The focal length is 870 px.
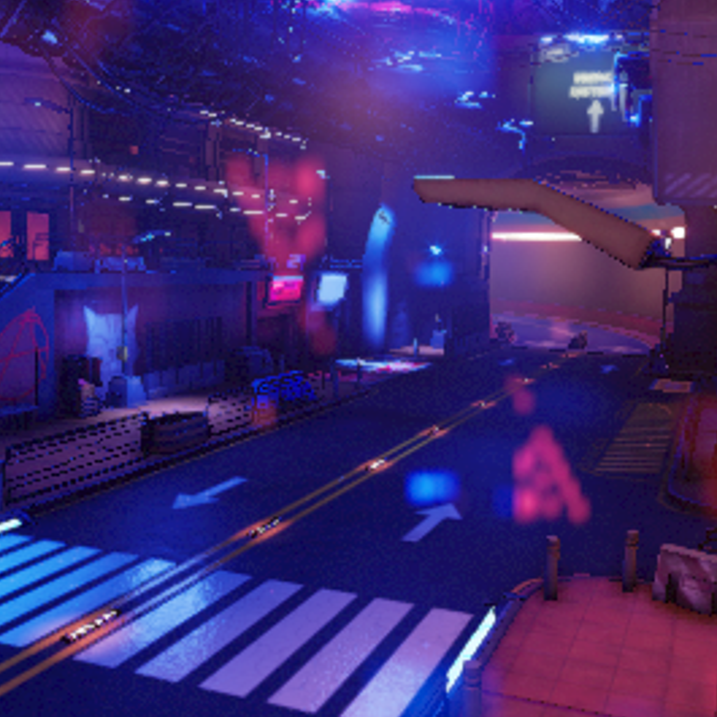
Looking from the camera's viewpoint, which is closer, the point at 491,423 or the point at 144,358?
the point at 491,423

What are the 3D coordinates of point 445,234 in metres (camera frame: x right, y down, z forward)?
(5.61, -7.74, 53.78)

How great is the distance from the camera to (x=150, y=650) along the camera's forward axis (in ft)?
42.5

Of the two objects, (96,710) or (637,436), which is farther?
(637,436)

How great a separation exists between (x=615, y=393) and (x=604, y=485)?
54.1ft

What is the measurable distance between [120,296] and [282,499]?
545 inches

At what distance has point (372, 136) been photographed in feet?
125

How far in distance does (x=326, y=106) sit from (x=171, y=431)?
1350cm

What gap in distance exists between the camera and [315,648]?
42.8 ft

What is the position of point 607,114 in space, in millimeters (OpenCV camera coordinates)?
(14379, -13894, 48490)

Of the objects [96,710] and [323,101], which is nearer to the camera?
[96,710]

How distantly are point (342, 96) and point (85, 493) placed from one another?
750 inches

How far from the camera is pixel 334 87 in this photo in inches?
1244

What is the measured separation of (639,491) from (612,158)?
33.8 meters

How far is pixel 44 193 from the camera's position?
36.0 meters

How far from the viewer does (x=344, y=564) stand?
16536 mm

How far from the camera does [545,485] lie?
73.3 feet

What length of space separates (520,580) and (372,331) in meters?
33.7

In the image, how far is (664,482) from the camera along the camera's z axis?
22799mm

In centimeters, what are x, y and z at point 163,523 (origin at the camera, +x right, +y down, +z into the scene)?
(-406, 353, 1887)

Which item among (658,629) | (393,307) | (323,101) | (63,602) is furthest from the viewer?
(393,307)

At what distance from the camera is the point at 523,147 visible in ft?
153

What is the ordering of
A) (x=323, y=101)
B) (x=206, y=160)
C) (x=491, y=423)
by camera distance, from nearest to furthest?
(x=491, y=423)
(x=323, y=101)
(x=206, y=160)
